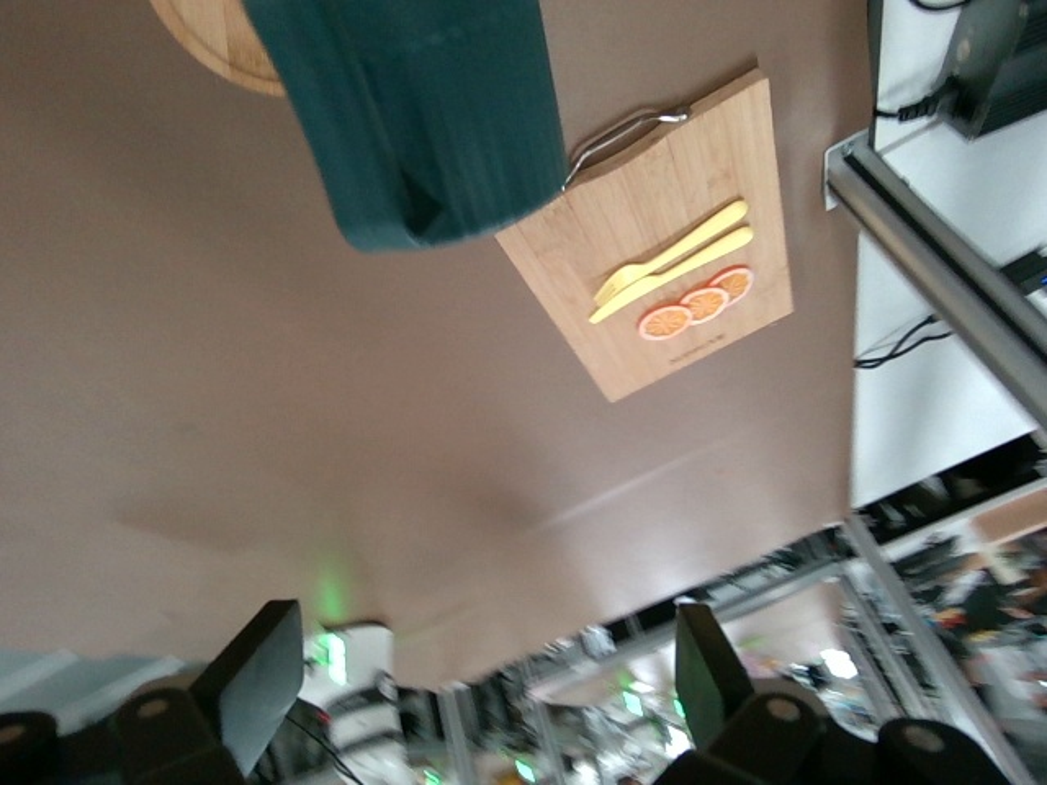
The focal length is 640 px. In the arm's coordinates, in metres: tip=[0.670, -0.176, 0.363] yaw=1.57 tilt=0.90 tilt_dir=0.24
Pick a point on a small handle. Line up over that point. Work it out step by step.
Small handle: pixel (645, 118)
Spot straight below the gripper: (321, 17)
Error right in the image ≈ 0.217 m
Error up in the image ≈ -0.102 m
Image right, in the arm's axes = (cos(yaw), sin(yaw)) = (cos(1.57), sin(1.57)) = (0.001, 1.000)
Image up, in the arm's axes = (-sin(yaw), cos(yaw)) = (-1.000, 0.001)
Move = error right * image right + error up * image up = 0.217 * (0.001, 1.000) + (-0.102) * (-1.000, 0.001) = (0.102, 0.217) m
New position = tip + move = (0.670, -0.176) + (0.102, 0.217) = (0.772, 0.041) m
Distance to move = sqrt(0.102^2 + 0.217^2) = 0.240 m
Lined up already (within 0.02 m)? 0.240 >= 0.02, so no
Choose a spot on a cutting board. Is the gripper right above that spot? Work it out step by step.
Cutting board: pixel (624, 211)
Spot straight below the gripper: (321, 17)
Error right in the image ≈ 0.204 m
Error up in the image ≈ -0.180 m
Image right, in the arm's axes = (cos(yaw), sin(yaw)) = (cos(1.57), sin(1.57)) = (0.001, 1.000)
Image up, in the arm's axes = (-sin(yaw), cos(yaw)) = (-1.000, 0.001)
Move = error right * image right + error up * image up = 0.204 * (0.001, 1.000) + (-0.180) * (-1.000, 0.001) = (0.180, 0.204) m
New position = tip + move = (0.670, -0.176) + (0.180, 0.204) = (0.850, 0.028) m
Distance to move = sqrt(0.180^2 + 0.204^2) = 0.272 m
Lined up (within 0.02 m)? 0.272 >= 0.02, so no
